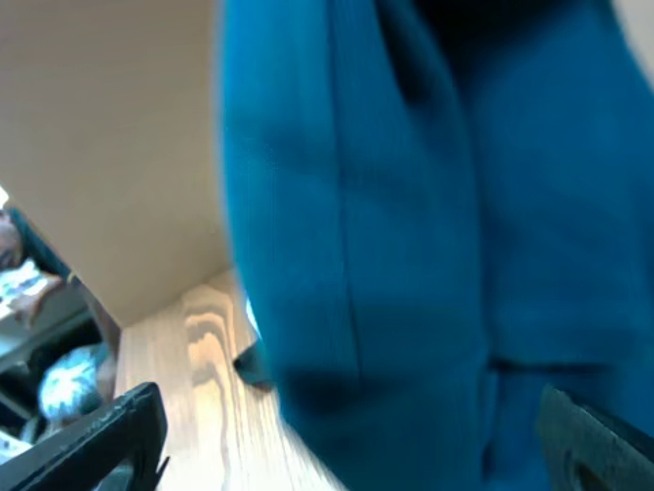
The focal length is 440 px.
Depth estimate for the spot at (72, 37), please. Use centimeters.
I'd estimate 73 cm.
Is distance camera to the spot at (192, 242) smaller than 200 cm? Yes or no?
Yes
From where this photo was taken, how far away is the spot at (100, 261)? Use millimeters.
Estimated at 898 mm.
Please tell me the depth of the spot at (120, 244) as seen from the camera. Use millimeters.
The depth is 902 mm.
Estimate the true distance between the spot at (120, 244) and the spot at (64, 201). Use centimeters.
Best guess: 13 cm.
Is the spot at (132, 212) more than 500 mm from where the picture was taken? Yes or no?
Yes
